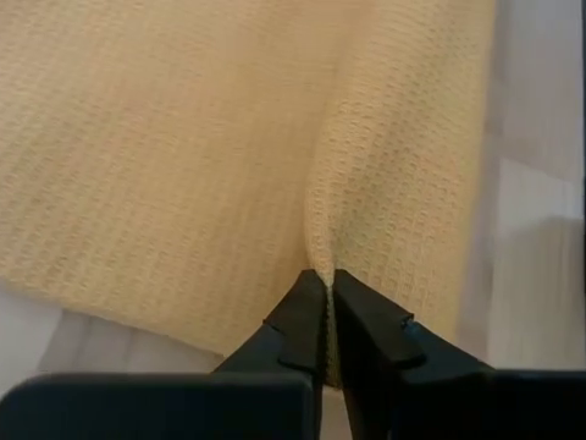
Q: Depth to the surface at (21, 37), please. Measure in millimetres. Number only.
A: 129
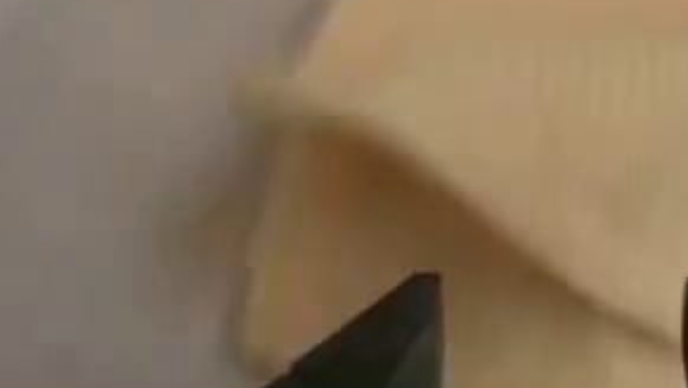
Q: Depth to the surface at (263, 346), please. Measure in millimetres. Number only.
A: 133
